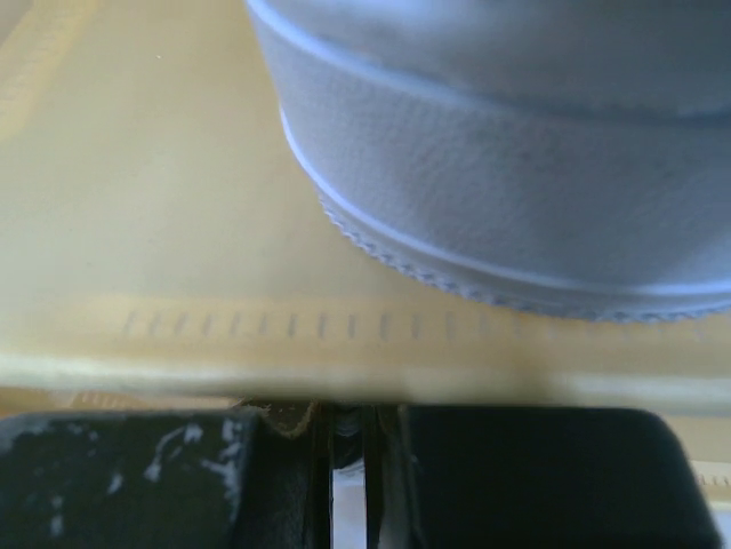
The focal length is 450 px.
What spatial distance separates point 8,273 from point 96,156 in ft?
0.08

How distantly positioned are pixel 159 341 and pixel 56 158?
4.5cm

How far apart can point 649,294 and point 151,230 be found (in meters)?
0.06

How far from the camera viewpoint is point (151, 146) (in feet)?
0.24

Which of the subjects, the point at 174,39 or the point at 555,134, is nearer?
the point at 555,134

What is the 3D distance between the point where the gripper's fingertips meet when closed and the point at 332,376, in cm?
10.0

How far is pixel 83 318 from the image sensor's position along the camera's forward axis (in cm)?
5.9

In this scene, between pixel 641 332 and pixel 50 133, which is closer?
pixel 641 332

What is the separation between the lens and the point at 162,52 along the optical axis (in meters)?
0.09

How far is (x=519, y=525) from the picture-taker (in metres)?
0.03

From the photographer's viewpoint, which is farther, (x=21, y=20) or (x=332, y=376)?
(x=21, y=20)

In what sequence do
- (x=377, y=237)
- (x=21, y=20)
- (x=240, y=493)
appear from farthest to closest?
1. (x=21, y=20)
2. (x=377, y=237)
3. (x=240, y=493)

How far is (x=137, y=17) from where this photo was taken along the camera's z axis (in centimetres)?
9.3

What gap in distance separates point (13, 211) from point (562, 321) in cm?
8.3

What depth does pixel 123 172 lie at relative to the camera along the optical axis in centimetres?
7.2

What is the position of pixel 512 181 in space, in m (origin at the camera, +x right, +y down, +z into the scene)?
(0.014, -0.009, 0.044)

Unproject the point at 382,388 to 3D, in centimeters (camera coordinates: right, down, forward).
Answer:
(0.2, 1.2, 4.8)

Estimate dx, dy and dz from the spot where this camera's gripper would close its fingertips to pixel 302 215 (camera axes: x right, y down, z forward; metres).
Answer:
(-0.005, -0.029, -0.088)

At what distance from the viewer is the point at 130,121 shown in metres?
0.08

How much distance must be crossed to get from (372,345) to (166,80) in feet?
0.21

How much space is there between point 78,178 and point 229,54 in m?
0.03

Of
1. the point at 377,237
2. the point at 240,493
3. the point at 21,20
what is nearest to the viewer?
the point at 240,493

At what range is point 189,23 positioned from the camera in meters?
0.09

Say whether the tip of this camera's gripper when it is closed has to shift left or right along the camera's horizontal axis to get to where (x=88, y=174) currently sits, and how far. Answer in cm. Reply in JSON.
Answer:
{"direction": "left", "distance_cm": 4.2}

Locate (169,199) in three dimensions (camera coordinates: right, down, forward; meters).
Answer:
(-0.029, -0.012, 0.067)

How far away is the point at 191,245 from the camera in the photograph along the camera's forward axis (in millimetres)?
62
